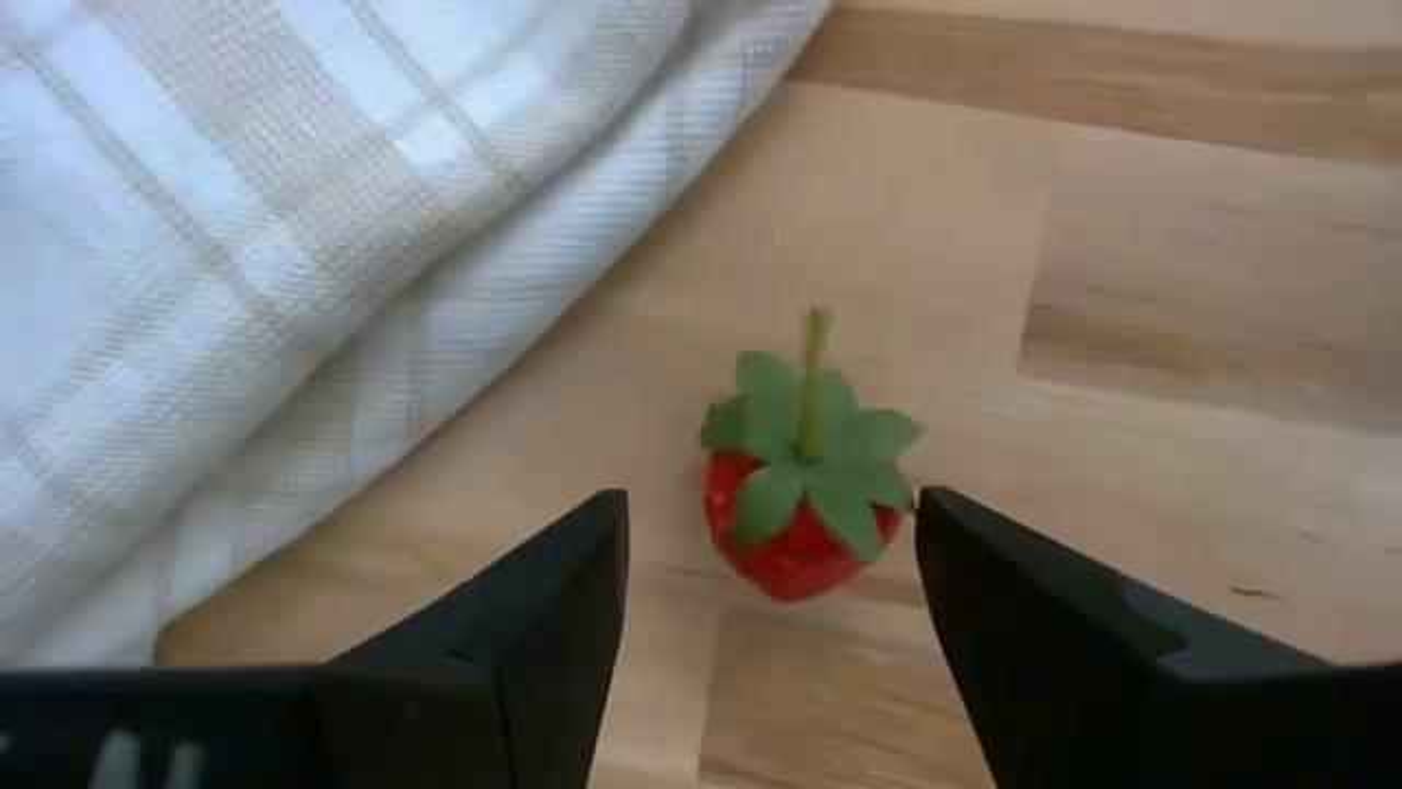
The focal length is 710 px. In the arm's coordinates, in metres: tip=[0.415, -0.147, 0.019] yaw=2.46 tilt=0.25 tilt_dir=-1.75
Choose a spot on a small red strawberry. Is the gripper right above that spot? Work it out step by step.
Small red strawberry: pixel (811, 496)
Spot straight below the gripper: (784, 516)
Gap right in the image ≈ 0.004 m
Gap up in the image ≈ 0.005 m
Image right, in the arm's axes = (cos(yaw), sin(yaw)) = (cos(2.46), sin(2.46)) = (-0.777, 0.630)
Image up, in the arm's axes = (-sin(yaw), cos(yaw)) = (-0.630, -0.777)
Move = gap right * image right + gap up * image up = 0.004 * (-0.777, 0.630) + 0.005 * (-0.630, -0.777) = (-0.006, -0.001) m
Goal = tip + move = (0.415, -0.147) + (-0.006, -0.001) = (0.409, -0.148) m
Length of the move = sqrt((-0.006)^2 + (-0.001)^2) = 0.006 m
Lined up (within 0.02 m)? 0.006 < 0.02, so yes
